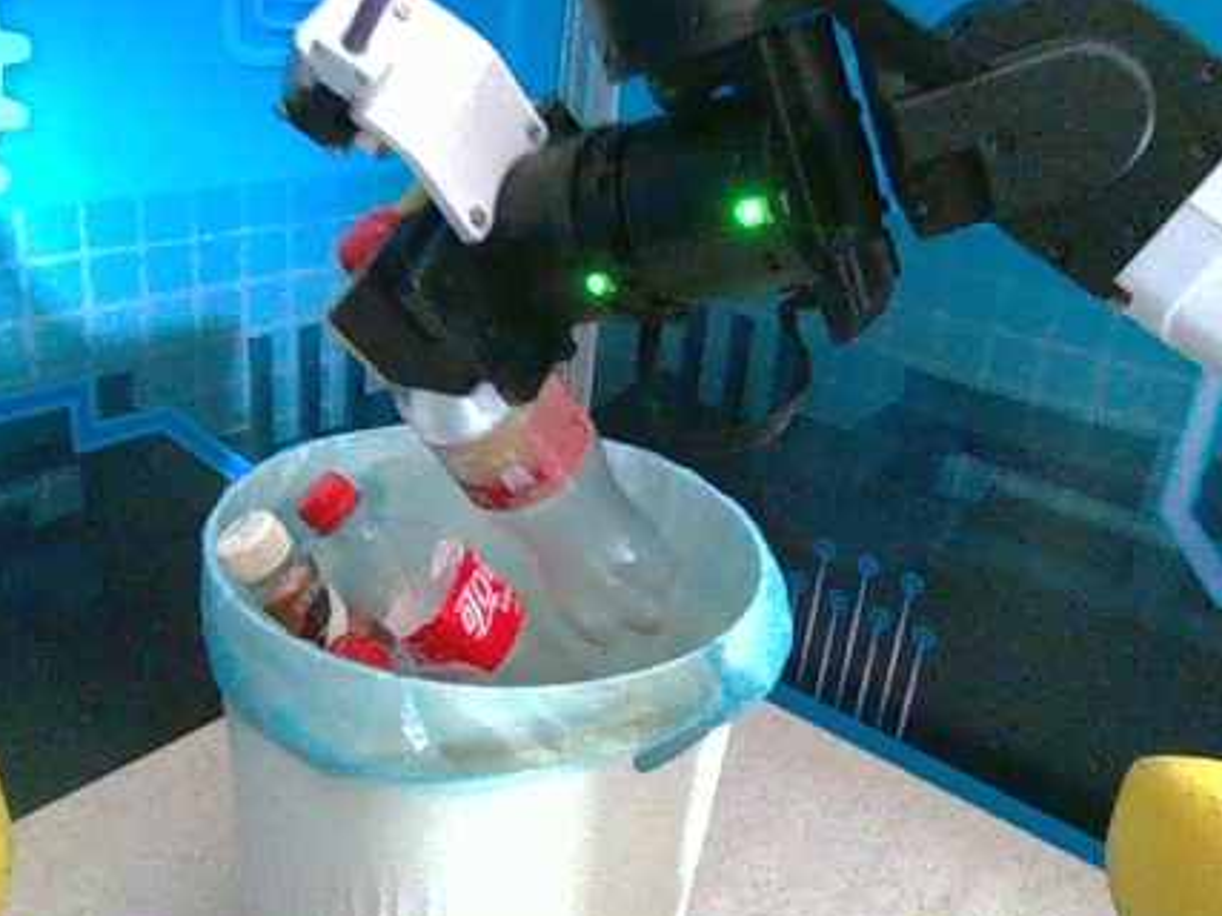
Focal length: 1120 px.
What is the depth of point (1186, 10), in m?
0.65
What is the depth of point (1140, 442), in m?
0.72
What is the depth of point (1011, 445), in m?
0.78
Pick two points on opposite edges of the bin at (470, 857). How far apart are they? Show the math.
Physical span ≈ 21.4 cm
Edges: (233, 759), (722, 759)
Apparent span = 722 − 233 = 489 px
